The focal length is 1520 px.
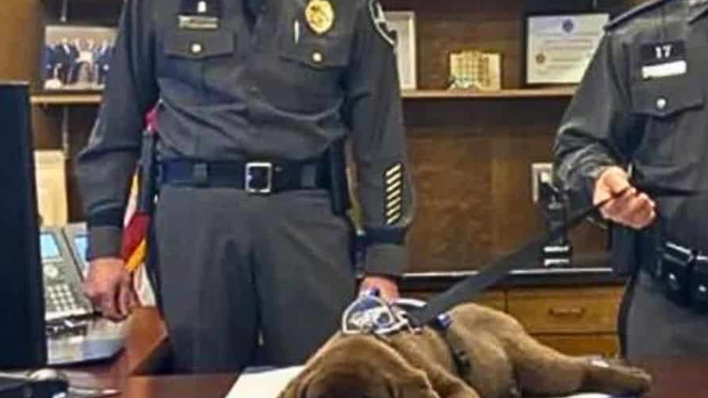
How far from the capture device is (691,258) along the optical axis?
2438 mm

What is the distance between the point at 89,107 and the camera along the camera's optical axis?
14.6 ft

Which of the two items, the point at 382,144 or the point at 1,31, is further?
the point at 1,31

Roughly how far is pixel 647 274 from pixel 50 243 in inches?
46.2

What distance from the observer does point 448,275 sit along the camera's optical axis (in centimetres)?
412

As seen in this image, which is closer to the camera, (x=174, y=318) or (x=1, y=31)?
(x=174, y=318)

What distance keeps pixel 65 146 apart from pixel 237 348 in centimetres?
177

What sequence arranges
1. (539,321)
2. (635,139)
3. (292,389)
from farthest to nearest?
(539,321)
(635,139)
(292,389)

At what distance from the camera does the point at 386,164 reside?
2960 millimetres

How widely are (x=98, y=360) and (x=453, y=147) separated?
2011 mm

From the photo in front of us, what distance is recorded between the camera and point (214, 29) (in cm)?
289

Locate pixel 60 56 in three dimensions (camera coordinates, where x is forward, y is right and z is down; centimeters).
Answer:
(437, -83, -41)

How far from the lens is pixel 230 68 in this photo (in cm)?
286

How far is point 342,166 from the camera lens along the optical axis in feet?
9.51

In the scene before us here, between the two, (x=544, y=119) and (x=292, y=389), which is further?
(x=544, y=119)

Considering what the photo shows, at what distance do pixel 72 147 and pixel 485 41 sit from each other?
124cm

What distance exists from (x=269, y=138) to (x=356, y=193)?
0.83ft

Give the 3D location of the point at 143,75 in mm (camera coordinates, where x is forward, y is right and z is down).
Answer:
(2959, -404, -239)

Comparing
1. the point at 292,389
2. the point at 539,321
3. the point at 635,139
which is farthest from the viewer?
the point at 539,321

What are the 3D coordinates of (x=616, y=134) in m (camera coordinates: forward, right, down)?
(2.62, 0.46, -0.11)

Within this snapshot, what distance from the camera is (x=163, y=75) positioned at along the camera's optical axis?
2.92 m

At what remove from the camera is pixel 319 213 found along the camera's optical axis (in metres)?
2.84

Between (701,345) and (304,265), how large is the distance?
766mm
